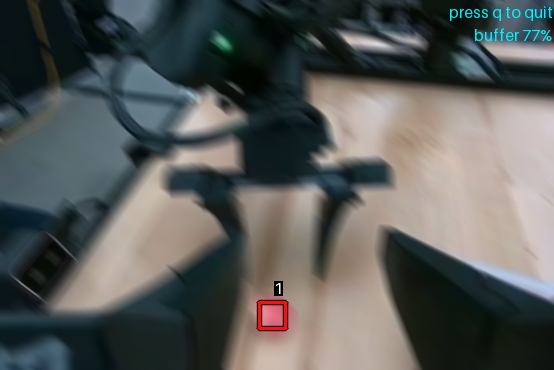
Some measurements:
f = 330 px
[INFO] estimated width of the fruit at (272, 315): 3 cm
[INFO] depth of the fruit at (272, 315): 25 cm
